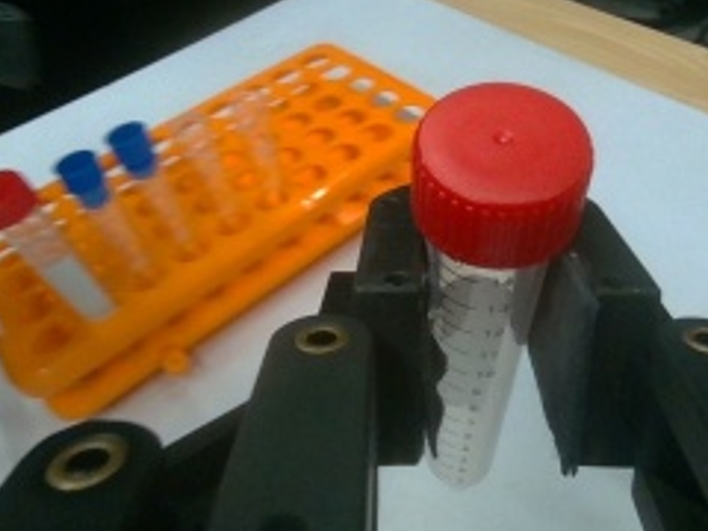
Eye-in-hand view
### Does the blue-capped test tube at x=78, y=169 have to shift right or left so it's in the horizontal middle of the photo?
right

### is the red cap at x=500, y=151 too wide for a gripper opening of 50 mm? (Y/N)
N

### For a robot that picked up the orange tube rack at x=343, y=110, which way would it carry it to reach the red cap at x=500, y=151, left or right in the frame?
right

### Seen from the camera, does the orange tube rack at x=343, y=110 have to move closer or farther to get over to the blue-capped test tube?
closer

